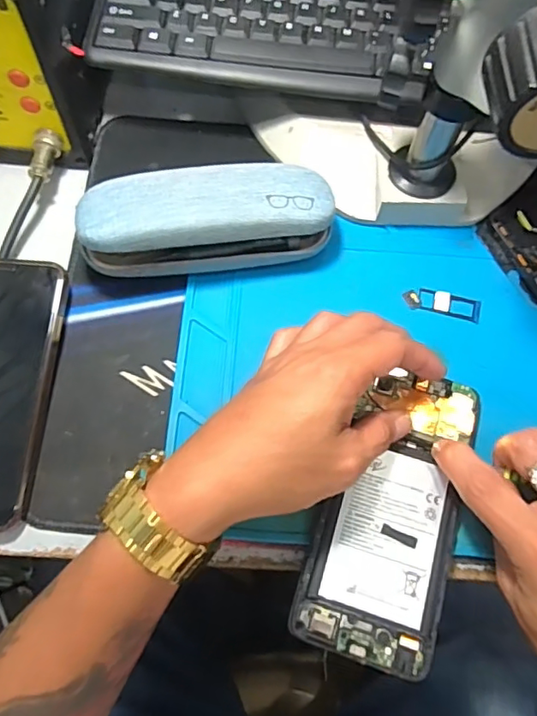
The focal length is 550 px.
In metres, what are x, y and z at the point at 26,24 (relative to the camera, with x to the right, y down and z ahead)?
(-0.130, -0.179, 0.286)

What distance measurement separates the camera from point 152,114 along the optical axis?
41.1 centimetres

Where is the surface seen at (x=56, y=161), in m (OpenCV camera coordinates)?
(-0.146, -0.136, 0.370)

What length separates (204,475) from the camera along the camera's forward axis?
0.249 meters

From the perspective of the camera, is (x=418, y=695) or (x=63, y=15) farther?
(x=418, y=695)

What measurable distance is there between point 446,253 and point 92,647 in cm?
30.7

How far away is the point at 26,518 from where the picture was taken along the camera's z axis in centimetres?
30.4

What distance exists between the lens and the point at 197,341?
0.344 m

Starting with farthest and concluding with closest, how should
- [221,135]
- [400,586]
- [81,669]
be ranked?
[221,135] > [400,586] > [81,669]

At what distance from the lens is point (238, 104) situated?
0.410 meters

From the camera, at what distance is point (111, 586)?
244 millimetres

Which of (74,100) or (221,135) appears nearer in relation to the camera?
(74,100)

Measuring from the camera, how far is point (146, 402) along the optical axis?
0.331 meters

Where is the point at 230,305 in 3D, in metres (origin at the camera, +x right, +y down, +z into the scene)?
(-0.025, -0.035, 0.353)

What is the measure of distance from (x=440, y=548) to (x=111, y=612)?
17.2 centimetres

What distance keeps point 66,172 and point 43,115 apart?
4.6 cm

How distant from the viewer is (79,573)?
252 mm

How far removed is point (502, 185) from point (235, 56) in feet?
0.658

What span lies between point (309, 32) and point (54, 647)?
1.259 ft

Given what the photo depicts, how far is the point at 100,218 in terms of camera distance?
31.5 cm

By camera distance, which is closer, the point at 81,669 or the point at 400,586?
the point at 81,669

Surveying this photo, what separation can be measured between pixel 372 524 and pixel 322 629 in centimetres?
5.9

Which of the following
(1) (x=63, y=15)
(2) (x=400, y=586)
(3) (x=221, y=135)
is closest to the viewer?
(2) (x=400, y=586)
